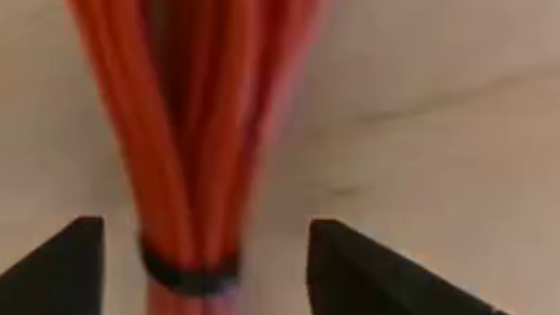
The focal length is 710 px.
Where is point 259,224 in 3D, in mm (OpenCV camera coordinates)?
(-4, 11, 120)

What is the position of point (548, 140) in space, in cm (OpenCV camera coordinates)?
(4.1, -0.3, 12.1)

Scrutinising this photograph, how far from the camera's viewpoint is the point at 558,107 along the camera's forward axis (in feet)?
0.391

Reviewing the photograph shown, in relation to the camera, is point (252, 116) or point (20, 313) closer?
point (20, 313)

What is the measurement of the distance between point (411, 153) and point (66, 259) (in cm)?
5.9

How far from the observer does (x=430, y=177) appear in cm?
12.1

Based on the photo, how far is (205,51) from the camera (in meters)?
0.095

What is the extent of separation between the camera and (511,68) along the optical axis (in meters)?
0.115

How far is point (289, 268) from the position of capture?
0.125 m

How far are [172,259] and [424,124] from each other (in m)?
0.045

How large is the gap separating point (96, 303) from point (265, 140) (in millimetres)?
33

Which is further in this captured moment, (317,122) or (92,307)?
(317,122)

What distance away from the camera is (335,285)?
9.7 cm

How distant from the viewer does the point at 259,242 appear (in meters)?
0.121

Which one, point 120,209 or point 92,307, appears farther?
point 120,209

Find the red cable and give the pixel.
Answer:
(202, 11)

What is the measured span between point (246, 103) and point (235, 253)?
0.026 m

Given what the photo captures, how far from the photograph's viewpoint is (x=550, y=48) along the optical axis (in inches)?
4.51
